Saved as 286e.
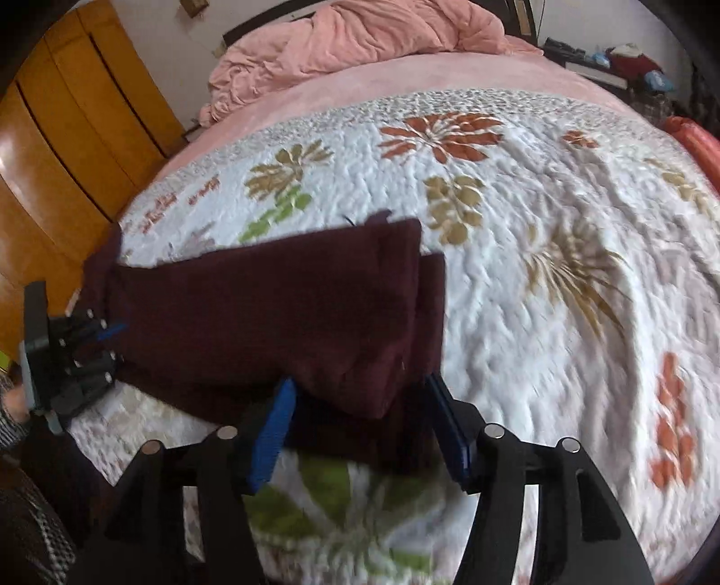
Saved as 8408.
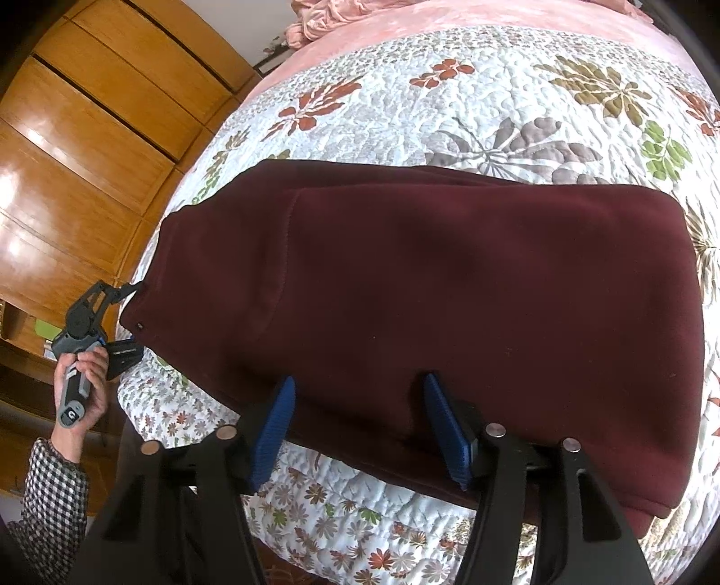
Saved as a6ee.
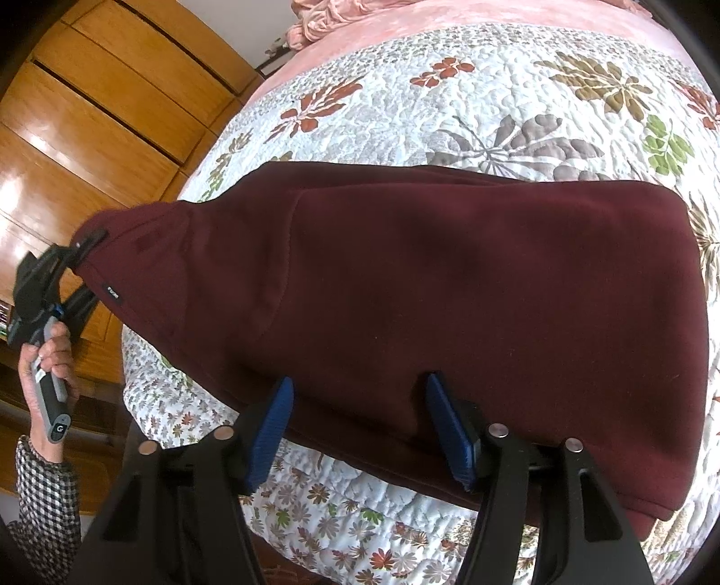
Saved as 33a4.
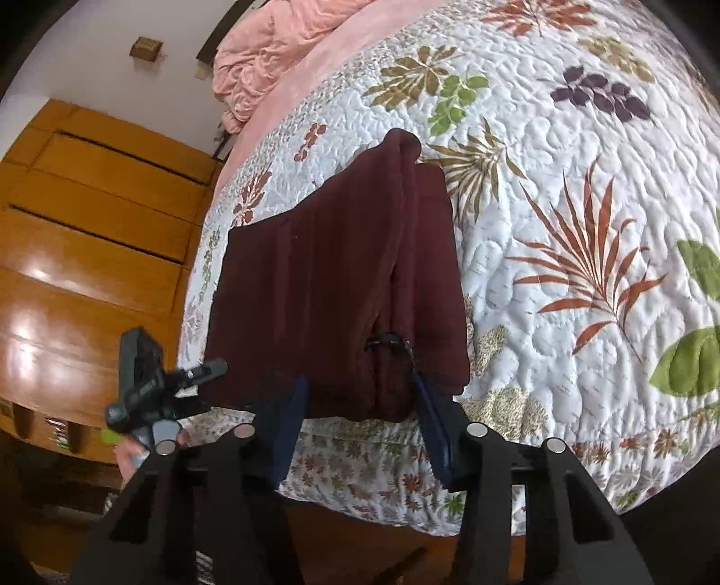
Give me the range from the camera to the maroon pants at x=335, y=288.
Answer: 17.0 centimeters
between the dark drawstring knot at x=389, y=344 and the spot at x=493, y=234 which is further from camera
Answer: the spot at x=493, y=234
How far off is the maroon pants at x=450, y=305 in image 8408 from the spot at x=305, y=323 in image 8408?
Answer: 7.9 centimeters
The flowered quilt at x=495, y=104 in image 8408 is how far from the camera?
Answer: 17.9 centimeters
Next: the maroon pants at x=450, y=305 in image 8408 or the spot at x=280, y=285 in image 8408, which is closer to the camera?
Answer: the maroon pants at x=450, y=305 in image 8408
